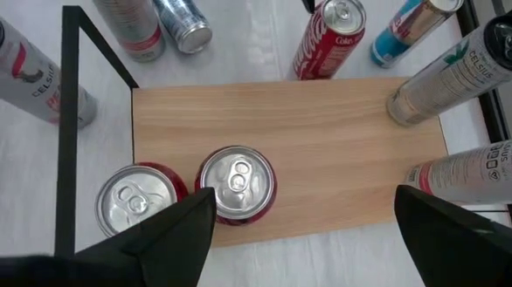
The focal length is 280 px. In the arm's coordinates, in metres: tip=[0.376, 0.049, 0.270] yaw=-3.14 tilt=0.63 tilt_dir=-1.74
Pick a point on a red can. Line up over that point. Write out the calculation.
Red can: pixel (335, 31)
Where the gripper would land: (262, 223)
Gap right in the picture ≈ 0.069 m
Gap up in the picture ≈ 0.203 m
Picture right, in the arm's axes = (cos(yaw), sin(yaw)) = (cos(-3.14), sin(-3.14)) = (-1.000, -0.002)
Picture up, in the arm's axes = (-sin(yaw), cos(yaw)) = (0.002, -1.000)
Move = gap right × picture right + gap up × picture up = 0.069 × (-1.000, -0.002) + 0.203 × (0.002, -1.000) = (-0.069, -0.203) m
Target = tip + move = (0.376, 0.049) + (-0.069, -0.203) = (0.307, -0.154) m
Length of the move = √((-0.069)² + (-0.203)²) = 0.214 m
Already lined up (within 0.02 m)? 0.214 ≥ 0.02, so no
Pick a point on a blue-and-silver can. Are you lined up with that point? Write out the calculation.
Blue-and-silver can: pixel (422, 14)
Where the gripper would land: (262, 223)
Gap right in the picture ≈ 0.183 m
Gap up in the picture ≈ 0.247 m
Picture right, in the arm's axes = (cos(yaw), sin(yaw)) = (cos(-3.14), sin(-3.14)) = (-1.000, -0.002)
Picture up, in the arm's axes = (-sin(yaw), cos(yaw)) = (0.002, -1.000)
Move = gap right × picture right + gap up × picture up = 0.183 × (-1.000, -0.002) + 0.247 × (0.002, -1.000) = (-0.183, -0.247) m
Target = tip + move = (0.376, 0.049) + (-0.183, -0.247) = (0.193, -0.198) m
Length of the move = √((-0.183)² + (-0.247)²) = 0.307 m
Lined up (within 0.02 m)? 0.307 ≥ 0.02, so no
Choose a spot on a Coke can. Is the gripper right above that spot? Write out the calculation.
Coke can: pixel (236, 171)
Where the gripper would land: (262, 223)
Gap right in the picture ≈ -0.030 m
Gap up in the picture ≈ 0.034 m
Picture right, in the arm's axes = (cos(yaw), sin(yaw)) = (cos(-3.14), sin(-3.14)) = (-1.000, -0.002)
Picture up, in the arm's axes = (-sin(yaw), cos(yaw)) = (0.002, -1.000)
Move = gap right × picture right + gap up × picture up = -0.030 × (-1.000, -0.002) + 0.034 × (0.002, -1.000) = (0.030, -0.034) m
Target = tip + move = (0.376, 0.049) + (0.030, -0.034) = (0.406, 0.015) m
Length of the move = √(0.030² + (-0.034)²) = 0.045 m
Lined up (within 0.02 m)? 0.045 ≥ 0.02, so no
